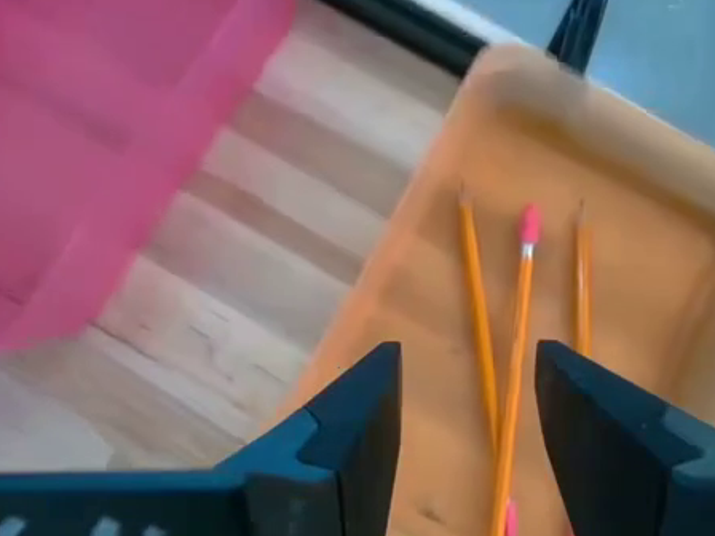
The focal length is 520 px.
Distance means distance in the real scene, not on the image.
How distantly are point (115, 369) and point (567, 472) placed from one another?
279 millimetres

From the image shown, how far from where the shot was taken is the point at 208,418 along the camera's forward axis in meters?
0.299

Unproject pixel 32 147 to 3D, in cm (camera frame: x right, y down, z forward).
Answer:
(-18.5, -6.9, 32.5)

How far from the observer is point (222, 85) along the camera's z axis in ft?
0.947

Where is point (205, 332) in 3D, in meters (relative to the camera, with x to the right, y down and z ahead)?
(-0.085, 0.037, 0.305)

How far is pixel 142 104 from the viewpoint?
324 mm

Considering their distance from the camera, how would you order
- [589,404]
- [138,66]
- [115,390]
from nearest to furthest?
[589,404], [115,390], [138,66]

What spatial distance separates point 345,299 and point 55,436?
0.174 m

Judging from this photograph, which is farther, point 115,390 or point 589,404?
point 115,390

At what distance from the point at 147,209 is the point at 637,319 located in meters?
0.282

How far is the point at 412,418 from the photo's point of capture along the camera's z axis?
0.952ft

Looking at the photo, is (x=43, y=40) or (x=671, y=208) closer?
(x=671, y=208)

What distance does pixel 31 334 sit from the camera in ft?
0.846

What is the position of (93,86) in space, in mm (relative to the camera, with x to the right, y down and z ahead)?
(-154, -107, 328)

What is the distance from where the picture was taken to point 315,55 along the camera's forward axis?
32.0 centimetres

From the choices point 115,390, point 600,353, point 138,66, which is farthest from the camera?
point 138,66

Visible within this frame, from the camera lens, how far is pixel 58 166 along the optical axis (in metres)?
0.322

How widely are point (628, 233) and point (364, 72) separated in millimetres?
186

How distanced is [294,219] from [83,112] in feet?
0.456

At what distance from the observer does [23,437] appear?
0.997 feet

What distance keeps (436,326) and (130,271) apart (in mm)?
177

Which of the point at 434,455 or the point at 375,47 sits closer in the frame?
the point at 434,455

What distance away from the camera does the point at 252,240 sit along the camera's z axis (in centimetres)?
31.0
